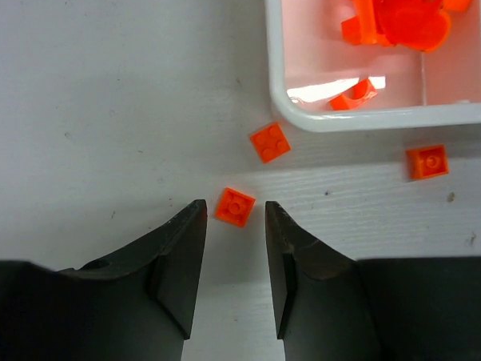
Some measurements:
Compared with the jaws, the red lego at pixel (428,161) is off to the right.
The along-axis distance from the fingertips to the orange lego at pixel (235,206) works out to 0.006 meters.
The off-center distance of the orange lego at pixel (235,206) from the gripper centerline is 0.003 meters to the left.
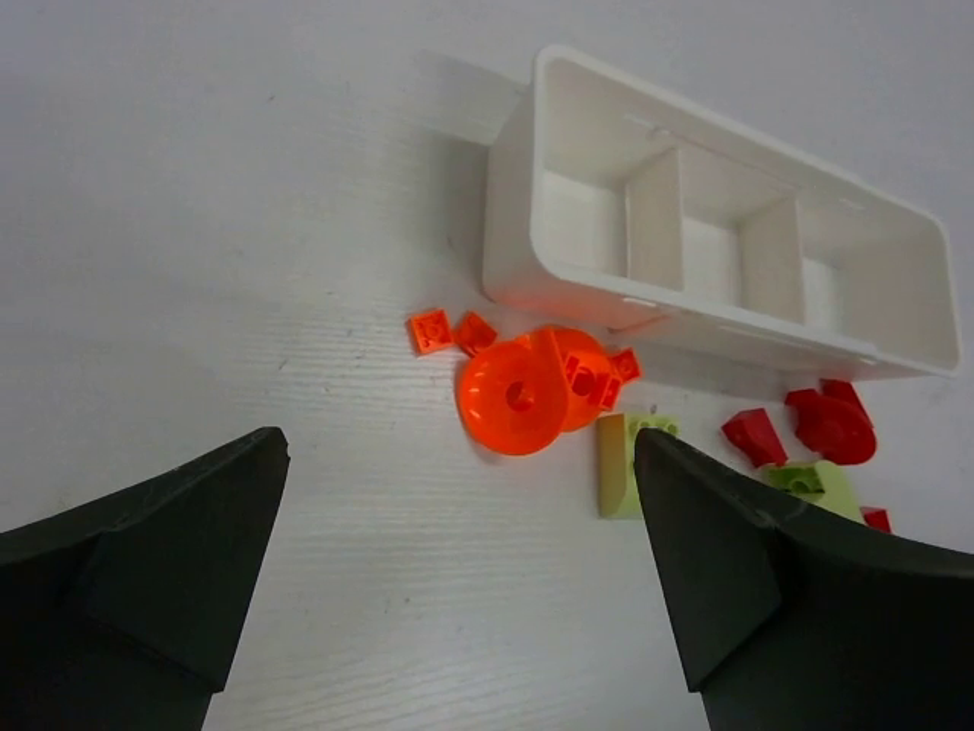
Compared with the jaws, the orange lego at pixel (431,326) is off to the left.
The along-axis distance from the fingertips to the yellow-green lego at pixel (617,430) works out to 0.070 meters.
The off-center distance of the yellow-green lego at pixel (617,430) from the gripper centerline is 0.064 meters to the right.
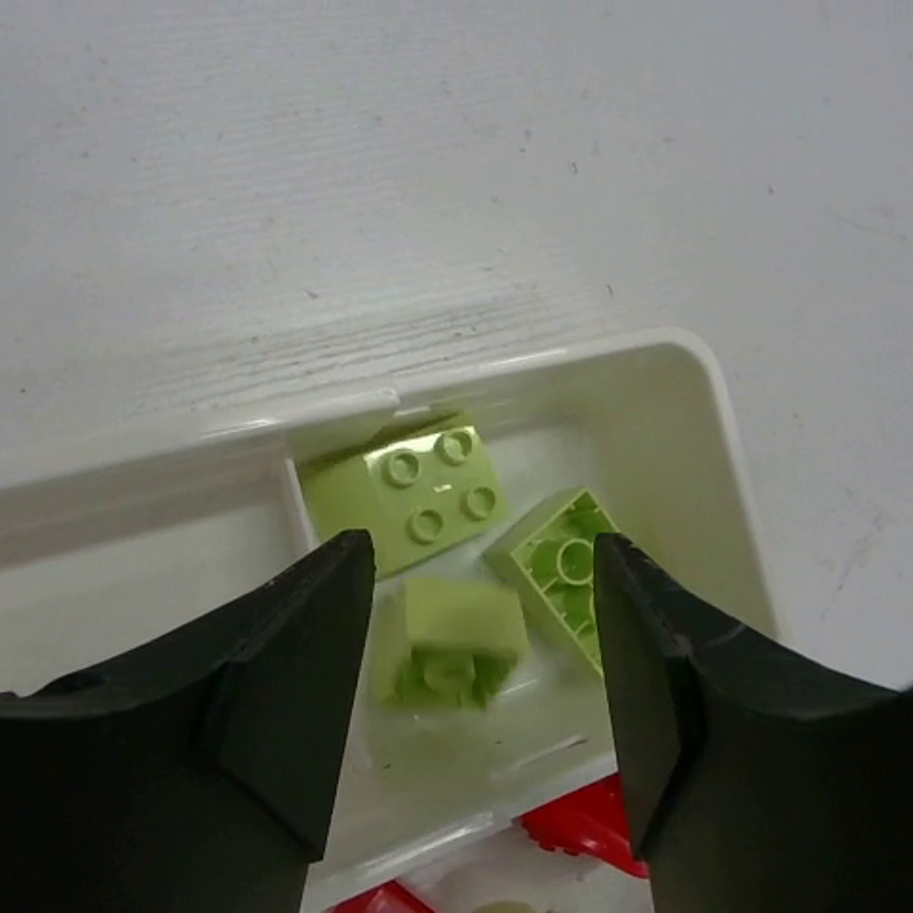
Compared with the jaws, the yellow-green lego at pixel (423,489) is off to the left.
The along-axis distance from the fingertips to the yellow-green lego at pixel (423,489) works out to 0.038 meters.
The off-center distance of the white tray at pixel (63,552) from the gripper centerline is 0.107 meters to the left.
